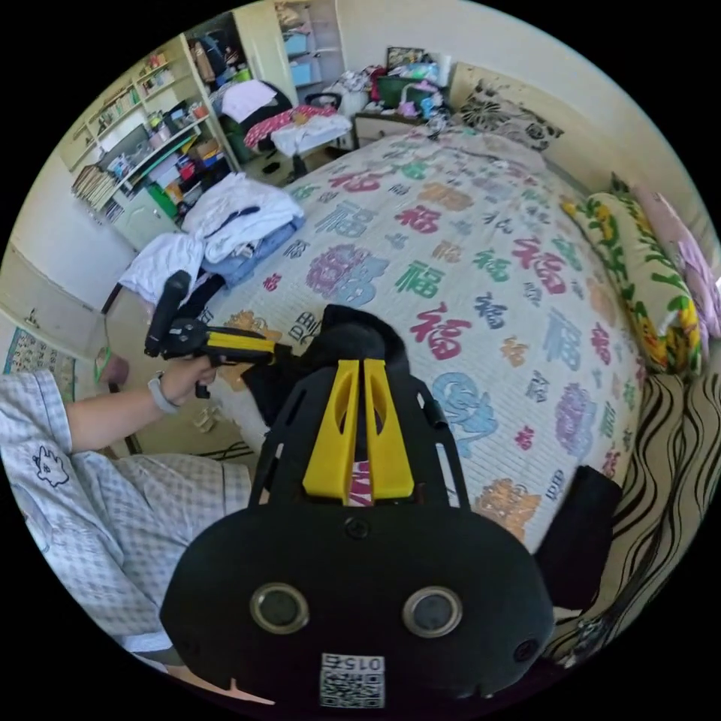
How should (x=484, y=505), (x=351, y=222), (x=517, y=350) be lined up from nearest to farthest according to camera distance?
(x=484, y=505) → (x=517, y=350) → (x=351, y=222)

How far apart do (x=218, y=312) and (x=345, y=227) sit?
35.0 centimetres

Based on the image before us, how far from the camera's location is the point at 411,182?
482mm

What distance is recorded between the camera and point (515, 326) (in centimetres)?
33.6

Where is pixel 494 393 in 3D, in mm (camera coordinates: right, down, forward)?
(225, 48, 310)

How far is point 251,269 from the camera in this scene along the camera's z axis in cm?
42.0

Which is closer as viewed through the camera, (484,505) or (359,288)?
(484,505)

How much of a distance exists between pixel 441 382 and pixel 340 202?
51.1 centimetres

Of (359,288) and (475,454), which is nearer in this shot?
(475,454)

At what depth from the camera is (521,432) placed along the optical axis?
0.29 m

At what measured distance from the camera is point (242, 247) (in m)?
0.33

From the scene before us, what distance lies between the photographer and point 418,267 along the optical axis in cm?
38.8

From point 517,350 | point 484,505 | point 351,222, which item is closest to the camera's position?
point 484,505

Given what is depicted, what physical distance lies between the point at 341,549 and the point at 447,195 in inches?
28.37

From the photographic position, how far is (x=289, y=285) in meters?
0.40

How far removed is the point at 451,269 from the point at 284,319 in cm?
34.8

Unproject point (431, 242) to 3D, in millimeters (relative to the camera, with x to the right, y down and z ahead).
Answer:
(157, -268, 404)

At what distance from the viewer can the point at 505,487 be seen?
0.27 metres

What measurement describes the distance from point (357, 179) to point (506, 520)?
0.90 m

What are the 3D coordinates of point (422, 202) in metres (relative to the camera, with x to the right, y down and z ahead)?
(0.166, -0.432, 0.450)

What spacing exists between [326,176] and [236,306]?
1.732ft

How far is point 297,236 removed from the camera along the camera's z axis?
0.44 metres
